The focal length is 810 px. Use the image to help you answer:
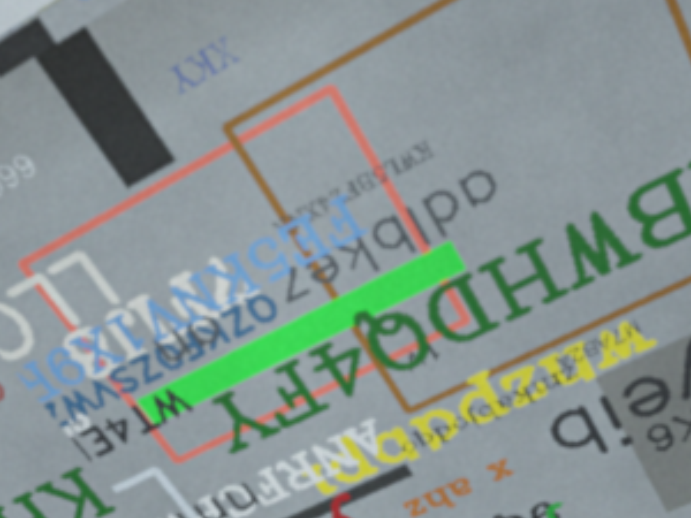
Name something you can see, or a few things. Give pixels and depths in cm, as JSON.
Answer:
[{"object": "tray", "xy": [454, 256], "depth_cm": 17.8}]

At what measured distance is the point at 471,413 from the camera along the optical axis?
198 mm

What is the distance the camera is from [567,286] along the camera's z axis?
0.184m

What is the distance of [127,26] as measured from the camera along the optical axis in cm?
14.8

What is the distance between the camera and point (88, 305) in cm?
17.5

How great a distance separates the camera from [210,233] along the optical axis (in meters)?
0.170

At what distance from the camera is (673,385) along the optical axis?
0.199 meters

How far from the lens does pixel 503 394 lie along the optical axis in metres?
0.196

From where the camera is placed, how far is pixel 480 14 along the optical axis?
0.155 metres
